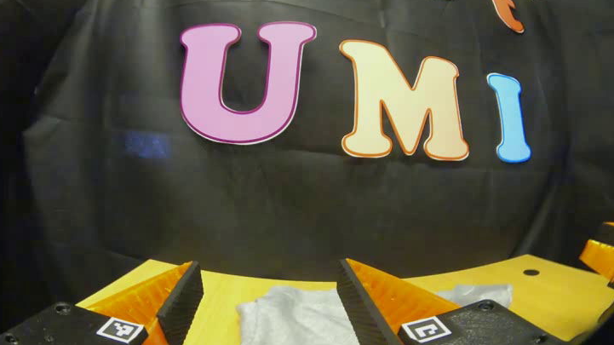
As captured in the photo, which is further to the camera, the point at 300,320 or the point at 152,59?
the point at 152,59

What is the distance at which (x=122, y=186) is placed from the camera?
508 mm

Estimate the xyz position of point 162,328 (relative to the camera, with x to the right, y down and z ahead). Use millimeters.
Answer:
(-49, 66, 73)

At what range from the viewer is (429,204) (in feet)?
1.915

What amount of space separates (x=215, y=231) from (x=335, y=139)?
1.098 feet

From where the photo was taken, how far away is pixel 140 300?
8.4cm

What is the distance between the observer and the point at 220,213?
1.778ft

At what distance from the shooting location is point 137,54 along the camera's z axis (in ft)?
1.595

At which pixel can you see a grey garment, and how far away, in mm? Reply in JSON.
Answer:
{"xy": [296, 334], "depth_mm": 336}

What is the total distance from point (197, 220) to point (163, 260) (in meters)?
0.151

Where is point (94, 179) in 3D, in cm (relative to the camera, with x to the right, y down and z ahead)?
(-48.4, 3.3, 49.2)

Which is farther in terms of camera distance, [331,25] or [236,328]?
[331,25]

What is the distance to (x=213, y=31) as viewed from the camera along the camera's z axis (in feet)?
1.654

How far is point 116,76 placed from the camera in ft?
1.583

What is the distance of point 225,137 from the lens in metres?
0.522

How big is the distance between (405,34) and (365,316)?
683 millimetres

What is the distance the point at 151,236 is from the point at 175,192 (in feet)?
0.461
